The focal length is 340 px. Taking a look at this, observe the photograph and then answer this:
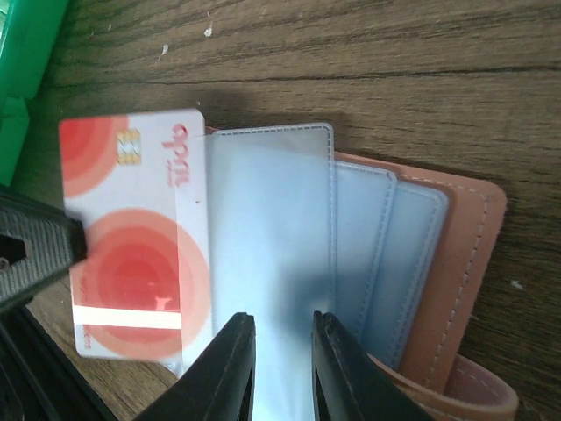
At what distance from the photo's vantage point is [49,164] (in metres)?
0.262

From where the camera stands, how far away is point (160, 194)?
0.365 feet

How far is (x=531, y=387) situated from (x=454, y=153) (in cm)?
5.4

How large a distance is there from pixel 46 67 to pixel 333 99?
10.50 inches

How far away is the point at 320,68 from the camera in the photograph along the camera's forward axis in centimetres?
10.9

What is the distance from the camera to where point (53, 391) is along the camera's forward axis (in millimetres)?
247

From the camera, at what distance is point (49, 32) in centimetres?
24.4

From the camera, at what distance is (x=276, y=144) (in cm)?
10.1

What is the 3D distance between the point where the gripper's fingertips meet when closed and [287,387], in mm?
19

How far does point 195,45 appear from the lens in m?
0.150

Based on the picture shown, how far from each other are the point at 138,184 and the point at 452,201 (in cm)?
9.3

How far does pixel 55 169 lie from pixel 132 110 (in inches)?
4.51

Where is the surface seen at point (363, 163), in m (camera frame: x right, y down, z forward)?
(0.024, -0.013, 0.098)

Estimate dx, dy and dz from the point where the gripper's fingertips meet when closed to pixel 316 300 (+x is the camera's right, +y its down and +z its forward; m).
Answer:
(0.009, -0.009, 0.002)

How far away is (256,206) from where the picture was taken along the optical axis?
103 millimetres

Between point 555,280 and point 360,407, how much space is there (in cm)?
5.1

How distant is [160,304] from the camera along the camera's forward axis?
0.380 feet

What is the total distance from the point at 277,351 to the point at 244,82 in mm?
96

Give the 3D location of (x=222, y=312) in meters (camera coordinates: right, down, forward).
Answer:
(-0.018, 0.033, 0.111)

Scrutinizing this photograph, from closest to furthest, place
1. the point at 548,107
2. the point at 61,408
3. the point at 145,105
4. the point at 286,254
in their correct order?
the point at 548,107 → the point at 286,254 → the point at 145,105 → the point at 61,408

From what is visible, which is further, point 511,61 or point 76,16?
point 76,16

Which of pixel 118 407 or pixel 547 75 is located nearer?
pixel 547 75

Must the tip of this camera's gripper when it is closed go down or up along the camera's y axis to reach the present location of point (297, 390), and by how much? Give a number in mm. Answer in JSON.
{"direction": "down", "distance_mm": 18}

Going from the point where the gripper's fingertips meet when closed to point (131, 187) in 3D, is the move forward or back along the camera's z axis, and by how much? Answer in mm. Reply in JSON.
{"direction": "forward", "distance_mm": 18}

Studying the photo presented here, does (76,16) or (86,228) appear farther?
(76,16)

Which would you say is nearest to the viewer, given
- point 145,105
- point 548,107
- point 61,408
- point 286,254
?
point 548,107

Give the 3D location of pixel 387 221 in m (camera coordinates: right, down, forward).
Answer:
(0.028, 0.003, 0.087)
